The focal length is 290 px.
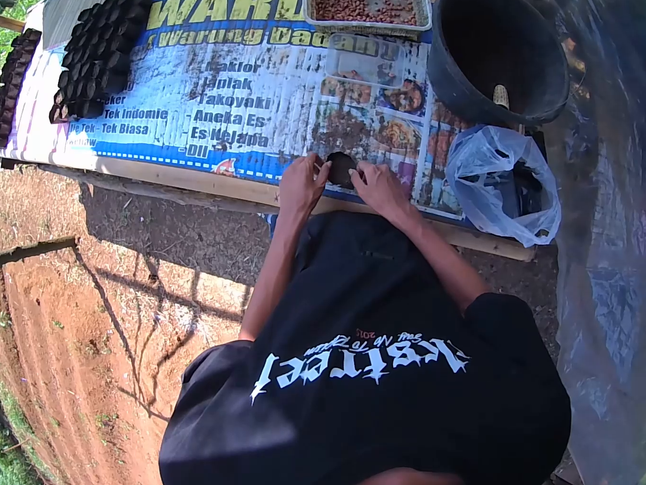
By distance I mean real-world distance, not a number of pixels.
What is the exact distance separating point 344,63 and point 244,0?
0.332 meters

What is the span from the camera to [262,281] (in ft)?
1.529

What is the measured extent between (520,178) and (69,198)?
91.95 inches

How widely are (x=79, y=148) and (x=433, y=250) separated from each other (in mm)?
1007

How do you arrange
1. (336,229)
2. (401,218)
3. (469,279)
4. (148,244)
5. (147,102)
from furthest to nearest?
(148,244) → (147,102) → (336,229) → (401,218) → (469,279)

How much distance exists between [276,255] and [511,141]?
462 millimetres

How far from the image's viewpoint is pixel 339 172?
57.3 cm

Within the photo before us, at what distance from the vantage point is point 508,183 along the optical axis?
0.522 meters

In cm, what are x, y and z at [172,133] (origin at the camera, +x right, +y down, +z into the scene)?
(-37.7, -27.5, 63.3)

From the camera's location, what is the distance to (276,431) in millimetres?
204

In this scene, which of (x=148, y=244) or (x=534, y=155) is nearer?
(x=534, y=155)

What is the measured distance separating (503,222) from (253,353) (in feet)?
1.638

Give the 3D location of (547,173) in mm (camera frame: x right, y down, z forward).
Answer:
(447, -129, 441)

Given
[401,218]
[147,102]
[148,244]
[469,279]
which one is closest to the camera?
[469,279]

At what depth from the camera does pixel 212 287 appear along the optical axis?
4.844 feet

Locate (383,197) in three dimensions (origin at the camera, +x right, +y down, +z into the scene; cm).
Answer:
(10.6, -7.8, 49.7)

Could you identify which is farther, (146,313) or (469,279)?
(146,313)

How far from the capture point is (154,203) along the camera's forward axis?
1.415 meters

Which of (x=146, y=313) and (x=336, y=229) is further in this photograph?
(x=146, y=313)

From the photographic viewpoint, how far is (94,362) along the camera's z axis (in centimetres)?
158.5

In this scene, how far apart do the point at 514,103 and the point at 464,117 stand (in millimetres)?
132

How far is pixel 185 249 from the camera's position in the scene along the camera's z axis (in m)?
1.447

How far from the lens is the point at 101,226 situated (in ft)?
4.724
